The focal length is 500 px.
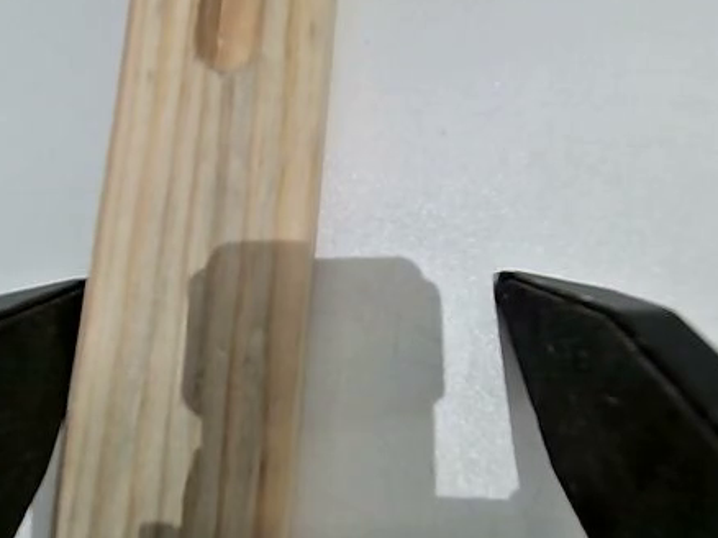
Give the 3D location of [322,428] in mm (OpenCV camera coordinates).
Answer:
(-8, 32, 100)

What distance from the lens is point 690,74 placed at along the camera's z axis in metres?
0.111

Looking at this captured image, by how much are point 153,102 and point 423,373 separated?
73 millimetres

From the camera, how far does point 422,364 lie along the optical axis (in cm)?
10.2

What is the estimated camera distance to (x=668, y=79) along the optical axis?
0.364 ft

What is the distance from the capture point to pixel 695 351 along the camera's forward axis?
0.218 ft

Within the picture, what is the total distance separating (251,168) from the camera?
8.3 centimetres

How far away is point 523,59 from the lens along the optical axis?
0.364 ft

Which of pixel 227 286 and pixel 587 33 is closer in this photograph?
pixel 227 286

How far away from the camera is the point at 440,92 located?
110 mm

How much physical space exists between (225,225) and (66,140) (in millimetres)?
57

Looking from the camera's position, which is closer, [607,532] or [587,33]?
[607,532]

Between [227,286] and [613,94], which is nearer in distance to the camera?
[227,286]

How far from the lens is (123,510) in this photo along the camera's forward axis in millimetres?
74

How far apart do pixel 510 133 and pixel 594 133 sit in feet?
0.054

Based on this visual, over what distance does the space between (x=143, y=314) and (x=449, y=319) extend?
0.059 meters

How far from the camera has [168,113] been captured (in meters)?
0.085

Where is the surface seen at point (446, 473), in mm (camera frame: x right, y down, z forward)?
(16, 39, 99)

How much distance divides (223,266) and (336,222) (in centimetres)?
3.3

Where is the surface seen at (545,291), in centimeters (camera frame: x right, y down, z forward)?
(3.0, 0.4, 8.6)

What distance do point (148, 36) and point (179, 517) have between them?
8.3 cm
